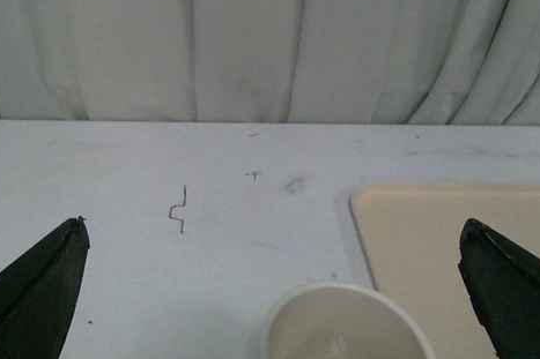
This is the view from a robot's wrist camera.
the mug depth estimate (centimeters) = 31
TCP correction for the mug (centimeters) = 8 to the right, then 21 down
